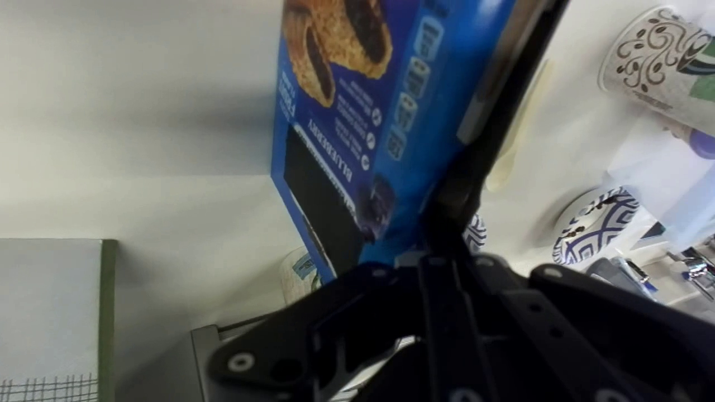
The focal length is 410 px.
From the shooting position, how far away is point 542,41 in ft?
0.339

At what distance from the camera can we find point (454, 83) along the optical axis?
115 millimetres

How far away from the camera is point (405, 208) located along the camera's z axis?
0.477 feet

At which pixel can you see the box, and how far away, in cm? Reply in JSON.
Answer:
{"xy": [346, 61], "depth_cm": 16.1}

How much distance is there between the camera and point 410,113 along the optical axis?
12.9cm

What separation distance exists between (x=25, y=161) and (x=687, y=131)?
0.589 meters

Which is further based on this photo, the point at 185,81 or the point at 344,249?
the point at 185,81

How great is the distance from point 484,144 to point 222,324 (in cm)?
36.7

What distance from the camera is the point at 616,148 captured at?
51.5 cm

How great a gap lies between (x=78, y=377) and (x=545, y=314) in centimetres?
24.7

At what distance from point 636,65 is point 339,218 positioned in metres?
0.340

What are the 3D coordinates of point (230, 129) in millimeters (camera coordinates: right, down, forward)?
(-86, -48, 270)

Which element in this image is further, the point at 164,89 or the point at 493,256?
the point at 164,89

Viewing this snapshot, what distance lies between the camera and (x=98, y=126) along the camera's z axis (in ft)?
0.767

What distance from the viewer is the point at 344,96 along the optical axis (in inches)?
6.55

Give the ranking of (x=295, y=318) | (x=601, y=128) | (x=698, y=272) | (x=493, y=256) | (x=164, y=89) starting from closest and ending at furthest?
(x=295, y=318), (x=493, y=256), (x=164, y=89), (x=601, y=128), (x=698, y=272)

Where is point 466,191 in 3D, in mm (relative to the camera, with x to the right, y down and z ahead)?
(35, -4, 134)

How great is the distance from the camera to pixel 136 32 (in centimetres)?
21.1
